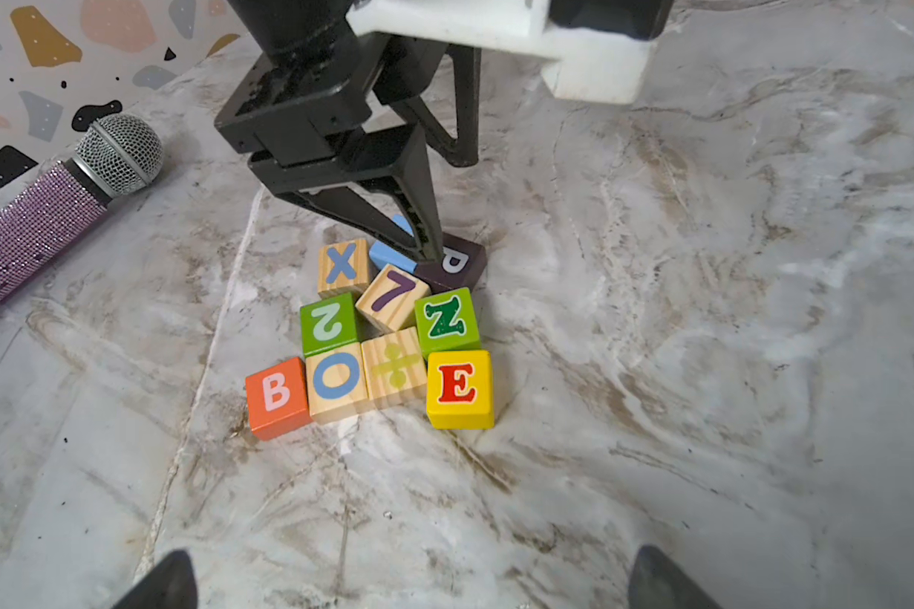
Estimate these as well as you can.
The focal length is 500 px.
The 3D distance between the microphone at (114, 161) and the block at (460, 372) comes to 11.0 in.
The range from the camera to the cube at (327, 319) is 10.3 in.
In reality, the block at (460, 372) is 1.2 in wide.
Of the two, the block at (460, 372) and the microphone, the one nearest the camera is the block.
